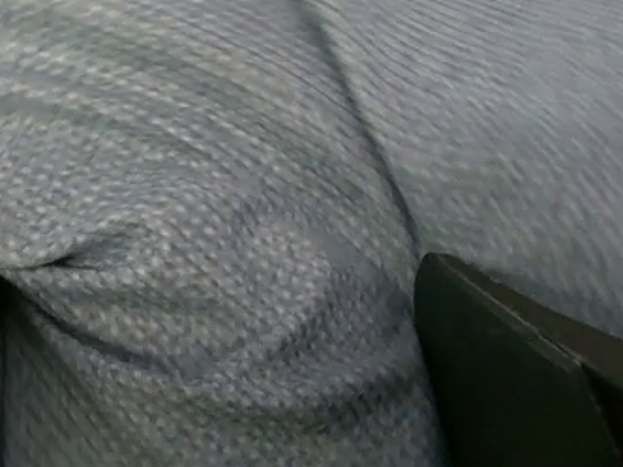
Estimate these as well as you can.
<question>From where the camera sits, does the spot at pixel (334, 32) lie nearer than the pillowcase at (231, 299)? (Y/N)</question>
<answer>N.</answer>
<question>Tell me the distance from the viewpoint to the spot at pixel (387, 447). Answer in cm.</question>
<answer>13.5 cm, roughly.</answer>
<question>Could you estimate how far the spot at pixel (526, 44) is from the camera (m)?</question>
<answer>0.170 m.</answer>
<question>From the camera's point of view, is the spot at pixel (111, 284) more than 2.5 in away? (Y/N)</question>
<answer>Y.</answer>
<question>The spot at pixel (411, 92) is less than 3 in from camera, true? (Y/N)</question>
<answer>N.</answer>
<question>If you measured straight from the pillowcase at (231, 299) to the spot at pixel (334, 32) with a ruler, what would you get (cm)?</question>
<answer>Close to 6.6 cm.</answer>
